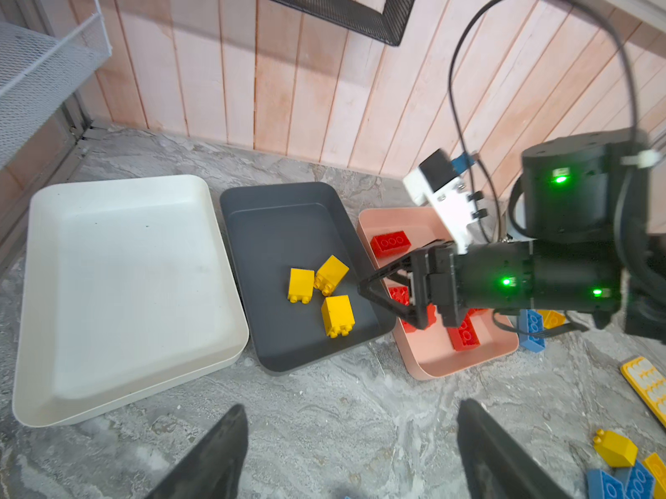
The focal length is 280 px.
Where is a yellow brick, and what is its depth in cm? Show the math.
Position in the image: (331, 272)
Opposite edges: (319, 289), (339, 261)
Apparent size = √((339 − 319)² + (289 − 261)²) = 34 px
True size ≈ 4.7 cm
Depth = focal length × true size ÷ apparent size = 280 × 4.7 ÷ 34 = 38.7 cm
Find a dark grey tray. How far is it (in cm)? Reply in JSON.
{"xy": [287, 222], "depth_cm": 46.4}
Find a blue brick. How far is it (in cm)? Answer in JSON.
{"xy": [637, 479], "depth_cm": 37.0}
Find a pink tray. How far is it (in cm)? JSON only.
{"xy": [431, 359], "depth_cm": 40.1}
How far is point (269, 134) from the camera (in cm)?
55.9
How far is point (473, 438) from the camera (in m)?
0.082
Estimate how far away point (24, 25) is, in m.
0.375
